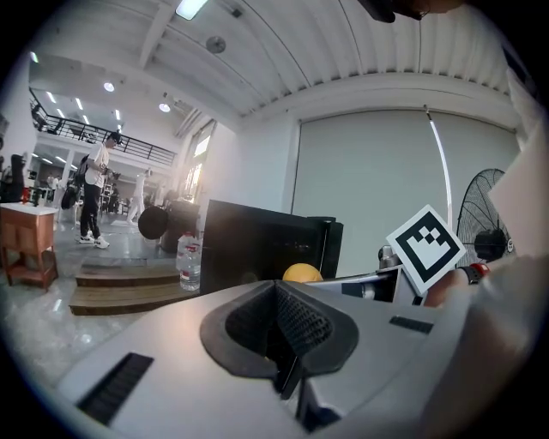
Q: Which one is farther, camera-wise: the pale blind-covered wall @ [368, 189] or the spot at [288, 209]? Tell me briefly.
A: That's the spot at [288, 209].
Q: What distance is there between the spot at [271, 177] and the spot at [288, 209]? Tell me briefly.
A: 0.49m or so.
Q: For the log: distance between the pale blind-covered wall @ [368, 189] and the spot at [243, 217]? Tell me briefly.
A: Roughly 1.47m.
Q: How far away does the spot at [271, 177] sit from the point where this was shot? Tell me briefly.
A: Roughly 1.71m from the viewpoint.
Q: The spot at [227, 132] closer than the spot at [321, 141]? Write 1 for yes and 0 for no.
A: 0
